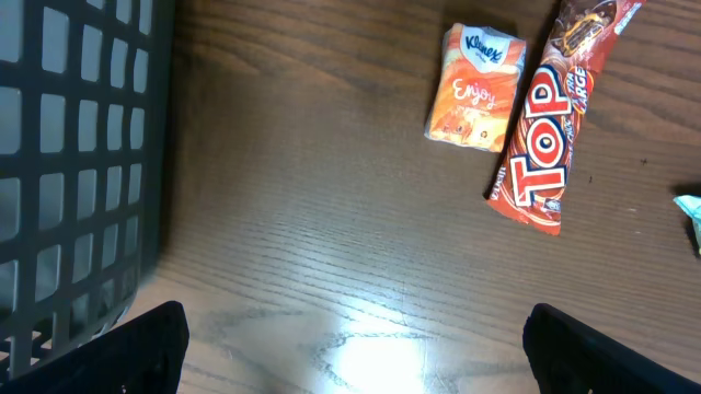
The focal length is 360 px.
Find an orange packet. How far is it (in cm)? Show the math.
Pixel: (483, 53)
Endpoints: (464, 145), (488, 27)
Span in pixels = √((488 − 464)² + (145 − 27)²) = 120 px
True span ≈ 7.6 cm
Depth = focal length × true span / span in pixels = 360 × 7.6 / 120 = 22.8 cm
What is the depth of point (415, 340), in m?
0.29
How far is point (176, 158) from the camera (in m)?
0.28
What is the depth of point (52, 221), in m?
0.17
